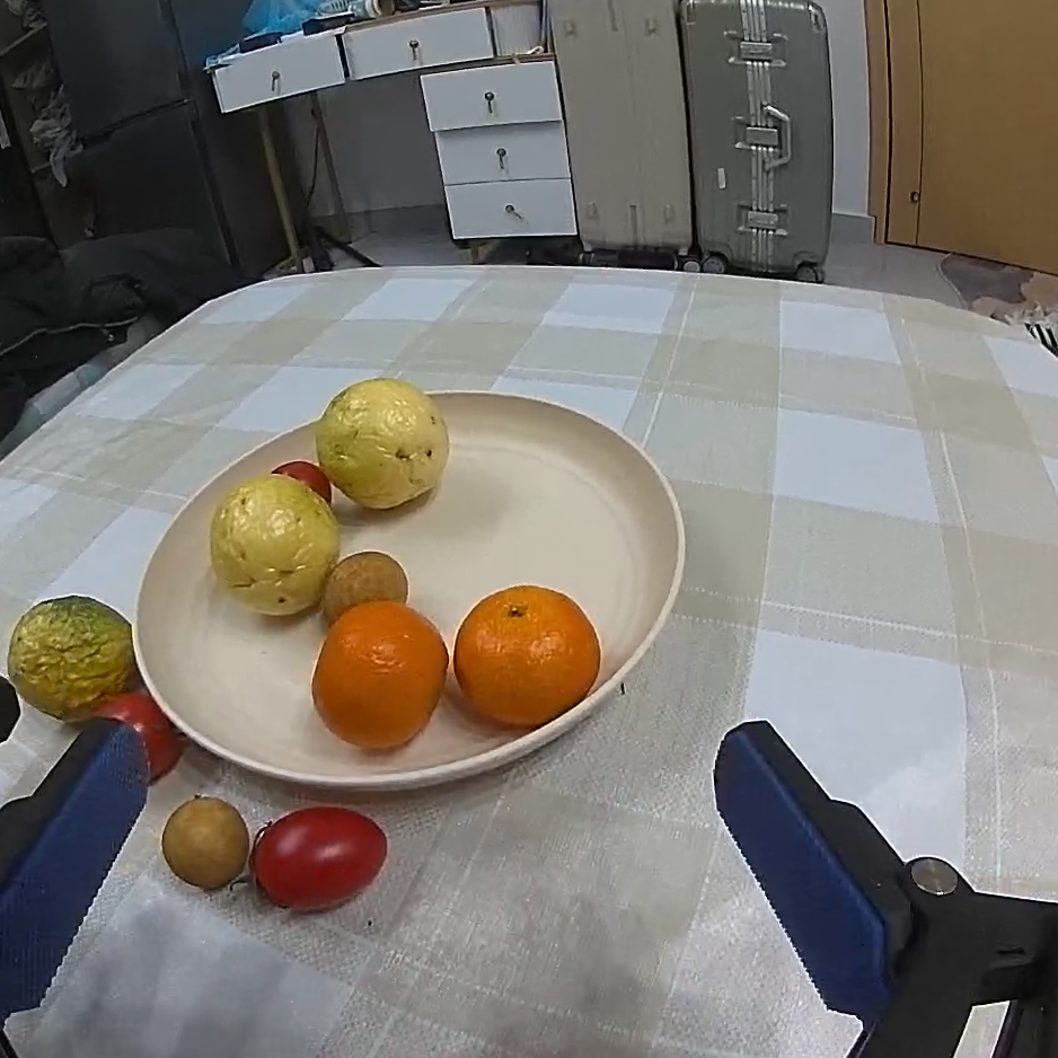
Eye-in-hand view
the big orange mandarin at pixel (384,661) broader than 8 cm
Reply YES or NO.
NO
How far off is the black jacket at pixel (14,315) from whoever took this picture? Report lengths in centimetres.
The black jacket at pixel (14,315) sits about 73.9 cm away.
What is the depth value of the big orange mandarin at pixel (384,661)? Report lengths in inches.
Depth: 7.7 in.
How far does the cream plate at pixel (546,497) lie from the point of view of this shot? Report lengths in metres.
0.297 m from the camera.
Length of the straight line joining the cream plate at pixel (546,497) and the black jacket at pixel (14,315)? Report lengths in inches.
roughly 30.8 in
